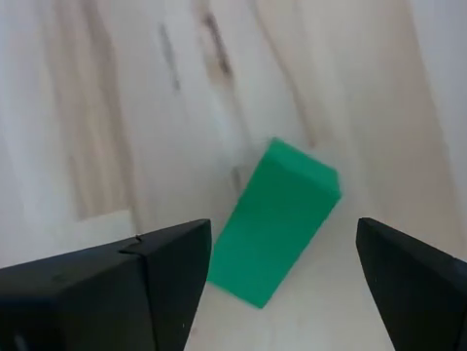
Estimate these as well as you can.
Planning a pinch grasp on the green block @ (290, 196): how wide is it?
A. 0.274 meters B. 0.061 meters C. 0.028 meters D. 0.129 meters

C. 0.028 meters

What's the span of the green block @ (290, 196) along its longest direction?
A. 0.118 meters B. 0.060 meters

B. 0.060 meters

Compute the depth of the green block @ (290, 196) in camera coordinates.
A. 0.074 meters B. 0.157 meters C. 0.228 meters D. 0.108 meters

D. 0.108 meters

